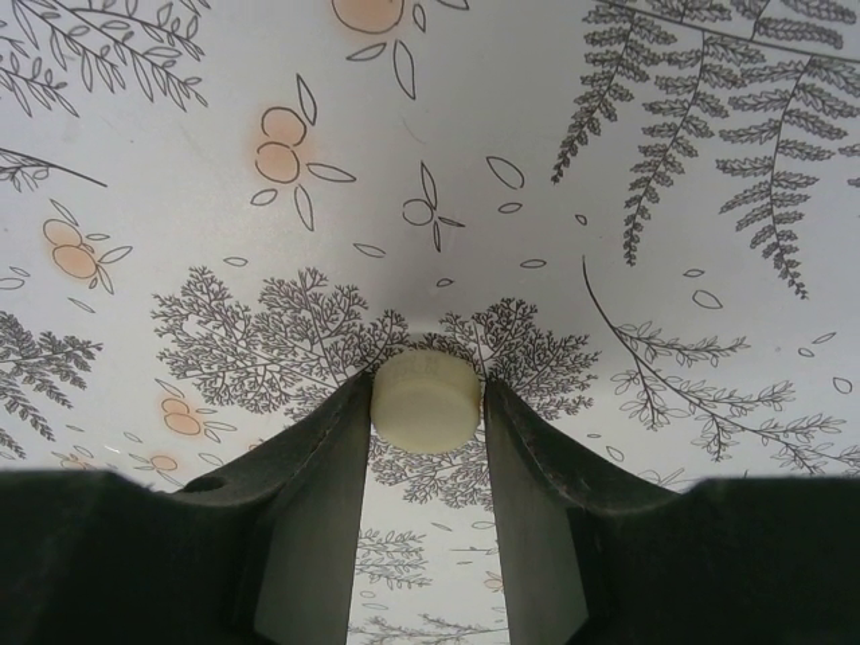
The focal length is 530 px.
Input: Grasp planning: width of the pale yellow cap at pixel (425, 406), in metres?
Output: 0.028 m
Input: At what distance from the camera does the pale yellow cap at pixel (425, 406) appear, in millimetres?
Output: 138 mm
